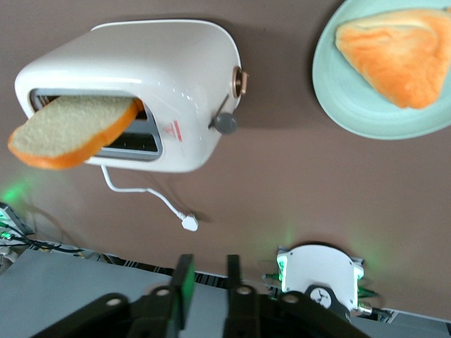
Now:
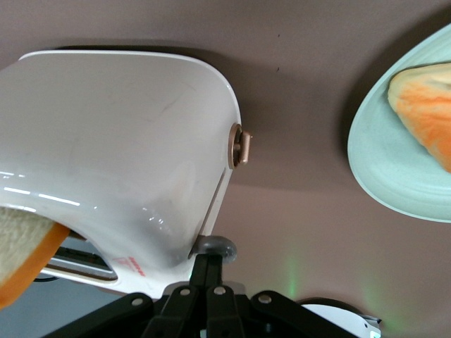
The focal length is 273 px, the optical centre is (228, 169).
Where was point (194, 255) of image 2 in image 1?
[212, 128]
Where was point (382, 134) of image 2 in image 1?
[337, 73]
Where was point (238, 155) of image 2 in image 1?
[239, 87]
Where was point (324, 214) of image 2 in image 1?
[306, 149]
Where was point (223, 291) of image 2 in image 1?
on the gripper
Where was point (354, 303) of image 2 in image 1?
[341, 245]
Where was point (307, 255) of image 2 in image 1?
[297, 194]
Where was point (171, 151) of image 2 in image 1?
[198, 63]
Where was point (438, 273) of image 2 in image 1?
[399, 200]
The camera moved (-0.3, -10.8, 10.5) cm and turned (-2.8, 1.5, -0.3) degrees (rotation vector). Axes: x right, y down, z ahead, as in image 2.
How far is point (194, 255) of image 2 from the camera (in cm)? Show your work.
Match in image 1: (212, 128)
Lens distortion: small
Corrected for the turn = (212, 128) rotated by (2.8, -1.5, 0.3) degrees = (205, 114)
Shift in y = 114 - 255 = -141 px
Pixels from centre = 114 - 169 = -55 px
Depth = (focal length * move down - pixels from centre * move ahead) / shift = (273 * (-10.8) - (-55) * 10.5) / (-141) = (-2948.4 - (-577.5)) / (-141) = -2370.9 / (-141) = 16.8 cm
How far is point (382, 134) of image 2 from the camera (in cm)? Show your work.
Match in image 1: (337, 73)
Lens distortion: small
Corrected for the turn = (337, 73) rotated by (2.8, -1.5, 0.3) degrees = (331, 59)
Shift in y = 59 - 134 = -75 px
Pixels from centre = 59 - 169 = -110 px
Depth = (focal length * move down - pixels from centre * move ahead) / shift = (273 * (-10.8) - (-110) * 10.5) / (-75) = (-2948.4 - (-1155)) / (-75) = -1793.4 / (-75) = 23.9 cm
